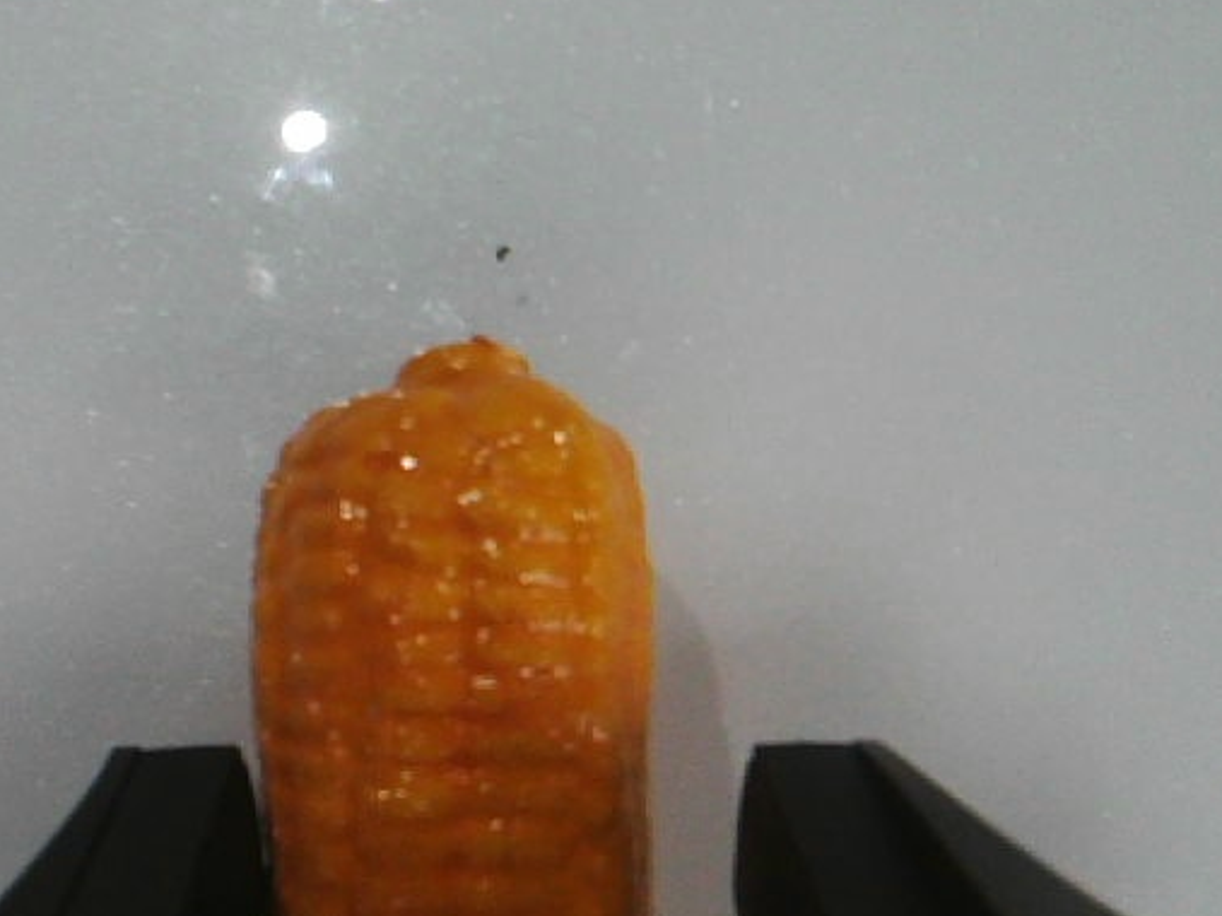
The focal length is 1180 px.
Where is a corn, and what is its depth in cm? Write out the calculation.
Position in the image: (454, 654)
Edge pixels: (259, 731), (644, 731)
Size in pixels = 644 - 259 = 385 px
Actual size ~ 3.7 cm
Depth = focal length * actual size / size in pixels = 1180 * 3.7 / 385 = 11.3 cm
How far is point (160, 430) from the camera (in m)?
0.170
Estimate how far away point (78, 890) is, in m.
0.091
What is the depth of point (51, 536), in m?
0.168
